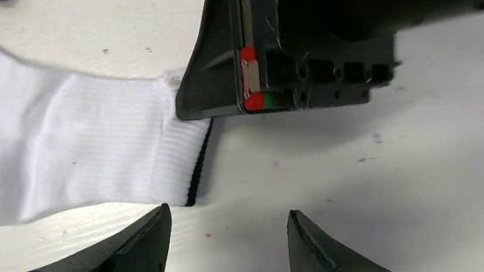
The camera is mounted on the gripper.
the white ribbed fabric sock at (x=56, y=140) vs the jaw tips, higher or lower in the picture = Higher.
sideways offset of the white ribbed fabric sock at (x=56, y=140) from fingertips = Left 10.6 centimetres.
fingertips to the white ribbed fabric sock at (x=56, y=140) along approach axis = 6.3 centimetres.
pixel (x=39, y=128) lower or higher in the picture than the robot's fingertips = Higher.
